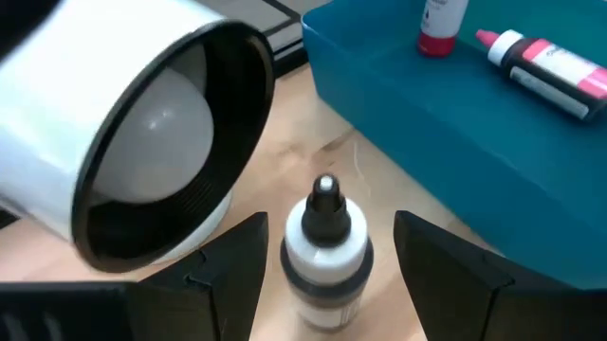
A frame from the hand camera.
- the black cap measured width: 1.1 centimetres
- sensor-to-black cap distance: 8.0 centimetres
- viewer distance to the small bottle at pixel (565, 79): 22.9 centimetres
